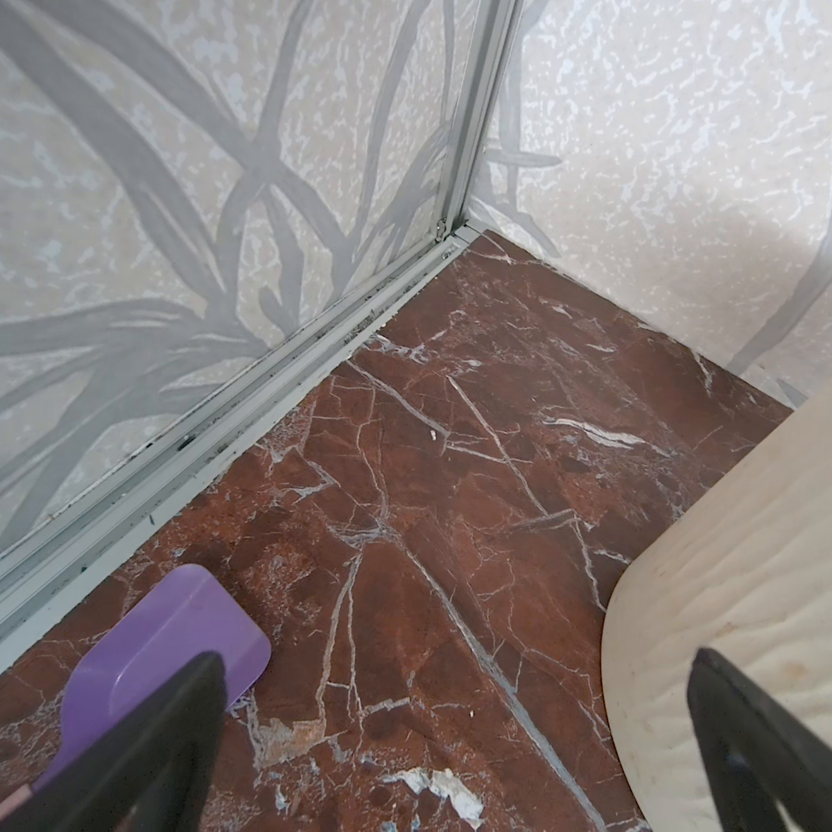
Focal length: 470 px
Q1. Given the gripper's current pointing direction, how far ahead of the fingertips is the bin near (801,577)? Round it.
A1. 6 centimeters.

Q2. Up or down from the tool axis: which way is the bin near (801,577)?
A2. Down.

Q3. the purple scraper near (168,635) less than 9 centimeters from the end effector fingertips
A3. No.

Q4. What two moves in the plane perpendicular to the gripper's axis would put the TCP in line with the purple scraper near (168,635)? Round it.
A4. 14 centimeters to the left and 11 centimeters down.

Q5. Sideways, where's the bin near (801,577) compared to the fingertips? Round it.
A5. 13 centimeters to the right.

